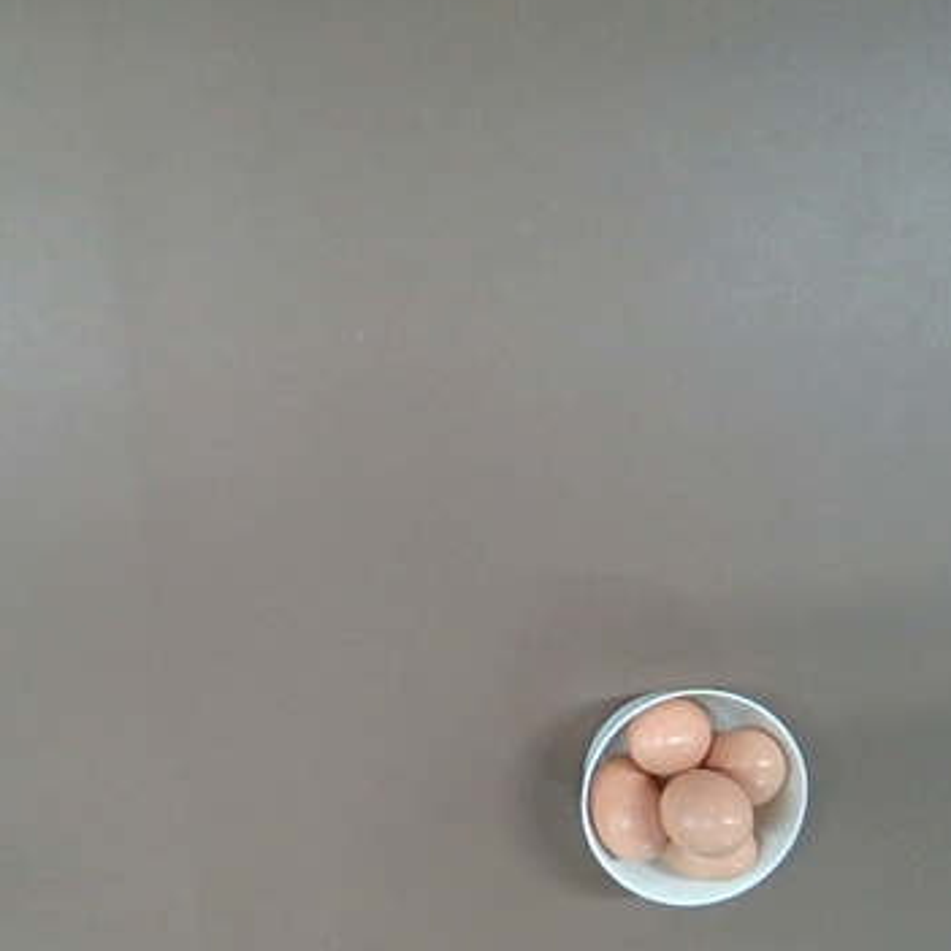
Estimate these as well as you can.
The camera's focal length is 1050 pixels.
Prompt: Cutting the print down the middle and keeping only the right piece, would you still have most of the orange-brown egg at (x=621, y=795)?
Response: Yes

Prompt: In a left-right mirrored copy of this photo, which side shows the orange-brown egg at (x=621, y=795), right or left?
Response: Left

